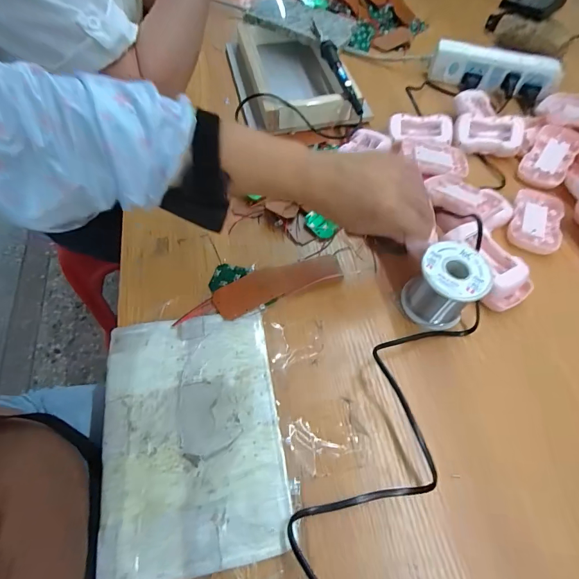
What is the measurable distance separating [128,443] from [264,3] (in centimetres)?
67.6

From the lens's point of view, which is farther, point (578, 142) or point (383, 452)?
point (578, 142)

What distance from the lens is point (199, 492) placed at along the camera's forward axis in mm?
276

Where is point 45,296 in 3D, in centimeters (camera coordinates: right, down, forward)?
(-79.0, 2.4, 117.5)

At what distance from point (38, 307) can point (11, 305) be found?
0.102 metres

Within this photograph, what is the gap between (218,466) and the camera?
0.939ft

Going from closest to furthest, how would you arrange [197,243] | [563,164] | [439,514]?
1. [439,514]
2. [197,243]
3. [563,164]

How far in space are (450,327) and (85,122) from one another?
0.356 metres

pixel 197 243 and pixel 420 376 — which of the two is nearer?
pixel 420 376

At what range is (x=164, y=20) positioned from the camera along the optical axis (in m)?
0.490

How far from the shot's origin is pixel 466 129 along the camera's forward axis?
1.606 feet

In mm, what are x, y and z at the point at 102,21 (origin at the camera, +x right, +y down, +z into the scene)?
(-195, -280, 378)

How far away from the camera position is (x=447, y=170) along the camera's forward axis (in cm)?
46.2

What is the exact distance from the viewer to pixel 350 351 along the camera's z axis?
1.140ft

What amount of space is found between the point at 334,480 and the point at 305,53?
629 millimetres

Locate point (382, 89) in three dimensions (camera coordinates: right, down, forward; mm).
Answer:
(160, -342, 621)

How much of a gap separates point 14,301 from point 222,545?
1.274 m

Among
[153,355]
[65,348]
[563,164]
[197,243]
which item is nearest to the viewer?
[153,355]

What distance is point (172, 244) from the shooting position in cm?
40.5

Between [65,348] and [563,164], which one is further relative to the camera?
[65,348]

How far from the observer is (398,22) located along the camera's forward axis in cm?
69.9

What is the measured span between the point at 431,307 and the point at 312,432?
0.541 ft

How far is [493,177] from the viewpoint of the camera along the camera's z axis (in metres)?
0.485
